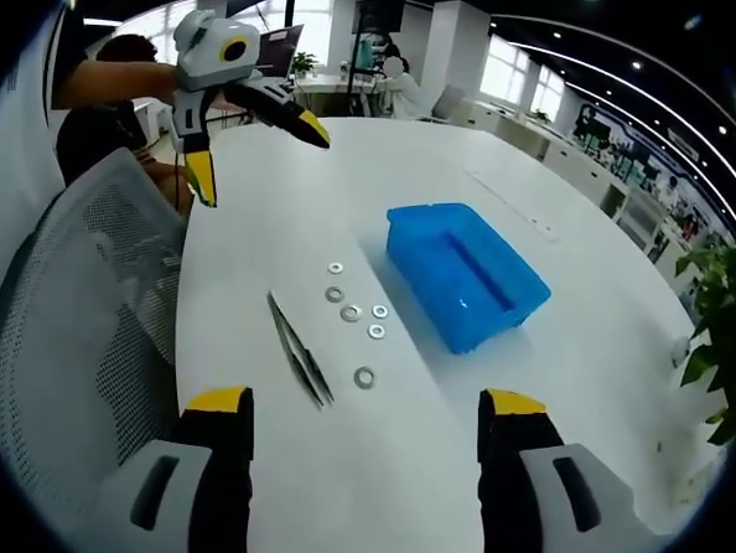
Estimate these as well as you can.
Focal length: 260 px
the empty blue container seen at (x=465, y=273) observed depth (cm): 30.4
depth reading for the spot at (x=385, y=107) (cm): 208.6
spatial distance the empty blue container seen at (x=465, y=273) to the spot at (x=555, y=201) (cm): 52.2
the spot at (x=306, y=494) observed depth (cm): 13.2
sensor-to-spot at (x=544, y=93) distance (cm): 368.4
